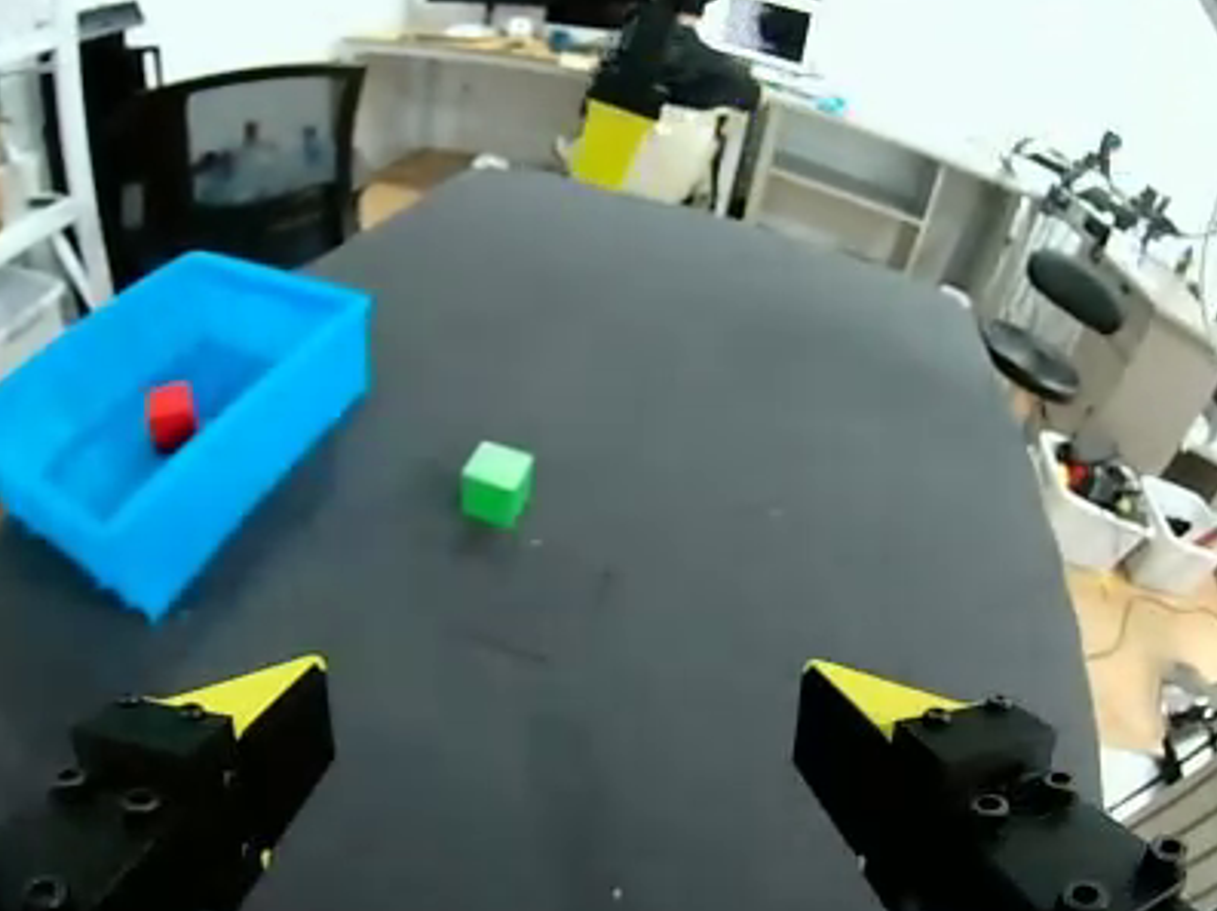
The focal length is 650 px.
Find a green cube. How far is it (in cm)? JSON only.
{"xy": [498, 470], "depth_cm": 34.2}
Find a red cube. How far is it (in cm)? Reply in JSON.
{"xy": [173, 403], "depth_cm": 33.9}
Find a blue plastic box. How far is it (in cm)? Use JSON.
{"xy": [268, 348], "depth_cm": 42.6}
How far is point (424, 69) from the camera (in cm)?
295.1
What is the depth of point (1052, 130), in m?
2.17
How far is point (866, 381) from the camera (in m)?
0.53
